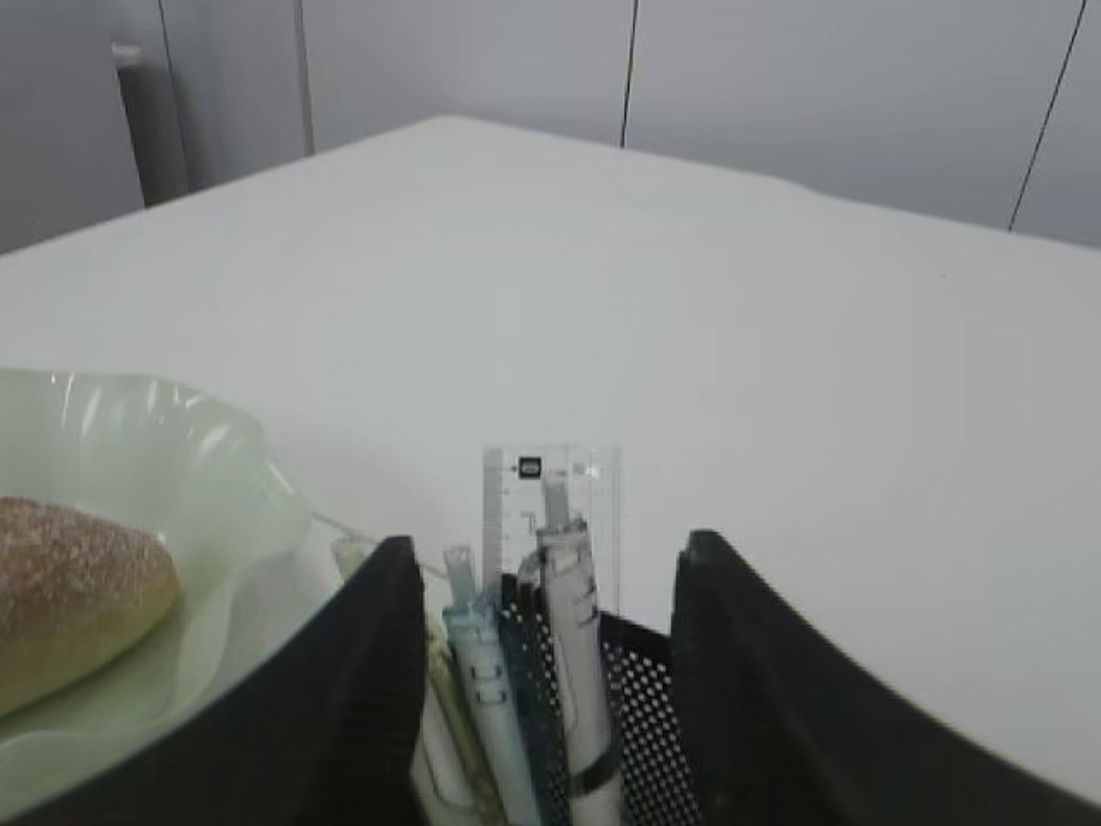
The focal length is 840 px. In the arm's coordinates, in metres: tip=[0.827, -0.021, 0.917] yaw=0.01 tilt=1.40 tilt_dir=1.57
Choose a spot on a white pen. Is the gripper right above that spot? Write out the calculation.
White pen: pixel (577, 661)
Spot straight below the gripper: (522, 793)
Error right in the image: about 0.009 m
Error up in the image: about 0.018 m
Image right, in the arm's axes = (cos(yaw), sin(yaw)) = (cos(0.01), sin(0.01)) = (1.000, 0.010)
Image up, in the arm's axes = (-sin(yaw), cos(yaw)) = (-0.010, 1.000)
Move = error right * image right + error up * image up = 0.009 * (1.000, 0.010) + 0.018 * (-0.010, 1.000) = (0.009, 0.018) m
New position = tip + move = (0.827, -0.021) + (0.009, 0.018) = (0.836, -0.003) m
Length of the move = sqrt(0.009^2 + 0.018^2) = 0.02012 m
Lined up (within 0.02 m)? 0.02012 >= 0.02, so no
